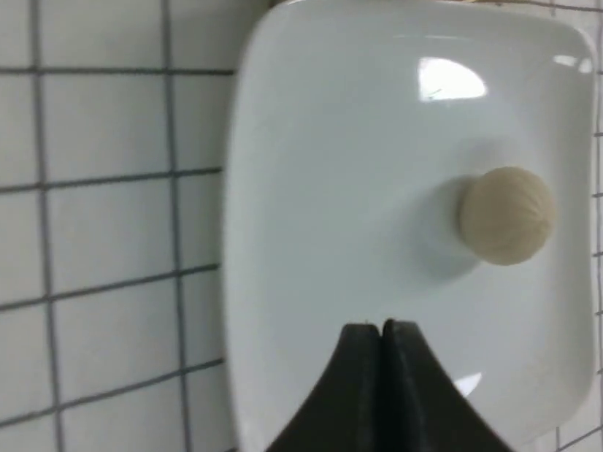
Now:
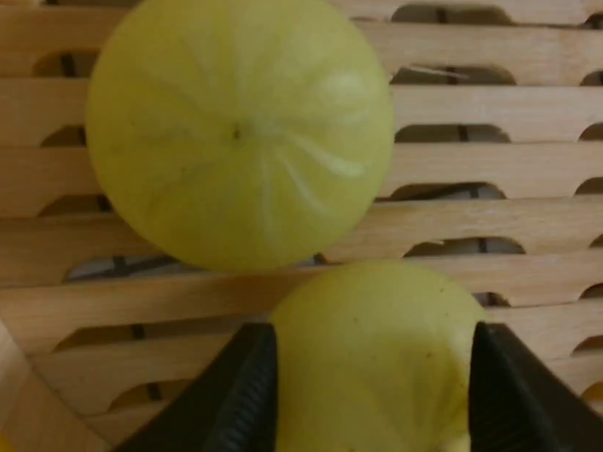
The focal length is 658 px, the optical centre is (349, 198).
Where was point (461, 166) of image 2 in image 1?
out of view
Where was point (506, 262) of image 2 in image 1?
out of view
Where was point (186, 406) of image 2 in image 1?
on the gripper
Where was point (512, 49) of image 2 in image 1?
out of view
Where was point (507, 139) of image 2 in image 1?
out of view
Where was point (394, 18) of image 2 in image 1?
out of view
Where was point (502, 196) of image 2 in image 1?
out of view
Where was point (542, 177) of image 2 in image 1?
out of view
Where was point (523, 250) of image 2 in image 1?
out of view
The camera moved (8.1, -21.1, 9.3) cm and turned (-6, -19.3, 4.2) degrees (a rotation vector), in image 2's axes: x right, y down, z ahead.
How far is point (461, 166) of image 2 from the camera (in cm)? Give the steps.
Match in image 1: out of view, so can't triangulate
Depth ~ 15.5 cm
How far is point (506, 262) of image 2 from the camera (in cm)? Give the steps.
Match in image 1: out of view, so can't triangulate
Depth ~ 16.0 cm
